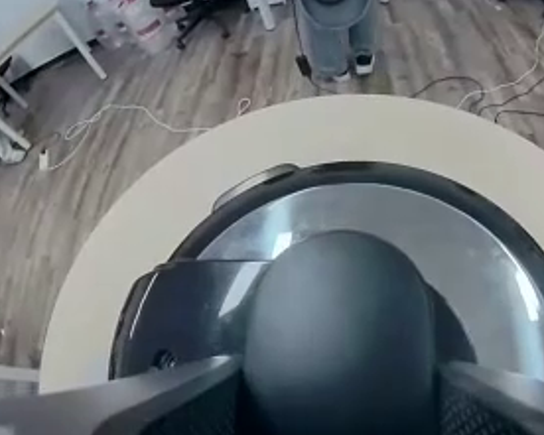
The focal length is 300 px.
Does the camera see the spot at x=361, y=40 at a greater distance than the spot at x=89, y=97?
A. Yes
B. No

B

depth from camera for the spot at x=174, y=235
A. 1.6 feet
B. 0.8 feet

A

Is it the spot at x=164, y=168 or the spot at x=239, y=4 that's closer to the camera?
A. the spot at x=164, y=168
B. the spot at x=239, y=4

A

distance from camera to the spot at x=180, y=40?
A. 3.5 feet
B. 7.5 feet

B

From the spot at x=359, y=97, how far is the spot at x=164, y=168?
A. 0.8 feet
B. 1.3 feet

B

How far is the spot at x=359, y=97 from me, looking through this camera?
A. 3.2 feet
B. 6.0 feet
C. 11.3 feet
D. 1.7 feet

D

